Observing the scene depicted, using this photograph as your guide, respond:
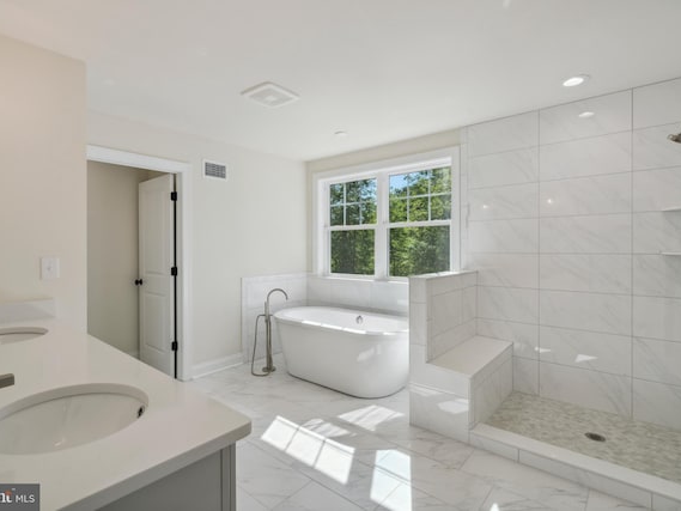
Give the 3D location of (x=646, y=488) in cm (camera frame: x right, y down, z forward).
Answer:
(156, 119, 189)

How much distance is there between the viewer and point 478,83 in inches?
101

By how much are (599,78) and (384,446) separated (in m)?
2.86

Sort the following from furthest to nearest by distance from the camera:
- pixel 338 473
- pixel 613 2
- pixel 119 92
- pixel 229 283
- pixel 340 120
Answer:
pixel 229 283, pixel 340 120, pixel 119 92, pixel 338 473, pixel 613 2

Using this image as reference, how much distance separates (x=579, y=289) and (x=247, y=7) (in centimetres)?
296

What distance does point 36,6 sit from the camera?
1731 millimetres

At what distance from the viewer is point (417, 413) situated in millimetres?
2727

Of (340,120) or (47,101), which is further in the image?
(340,120)

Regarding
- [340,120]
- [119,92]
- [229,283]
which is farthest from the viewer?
[229,283]

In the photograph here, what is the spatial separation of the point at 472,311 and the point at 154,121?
3313mm

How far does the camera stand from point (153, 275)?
12.9 feet

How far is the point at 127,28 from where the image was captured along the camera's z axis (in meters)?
1.91

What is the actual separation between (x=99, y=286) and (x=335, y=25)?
3688 mm

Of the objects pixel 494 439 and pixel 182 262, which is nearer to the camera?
pixel 494 439

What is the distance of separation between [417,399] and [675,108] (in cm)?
269

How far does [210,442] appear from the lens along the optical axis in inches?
30.0

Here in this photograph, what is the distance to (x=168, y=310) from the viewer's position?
374cm

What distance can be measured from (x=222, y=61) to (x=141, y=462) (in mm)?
2233

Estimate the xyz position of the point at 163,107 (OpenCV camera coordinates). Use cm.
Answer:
(-141, -118, 295)

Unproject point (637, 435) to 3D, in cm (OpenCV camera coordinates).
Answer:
(200, 121, 250)

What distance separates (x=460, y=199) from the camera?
11.7ft

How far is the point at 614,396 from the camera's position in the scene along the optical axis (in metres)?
2.78
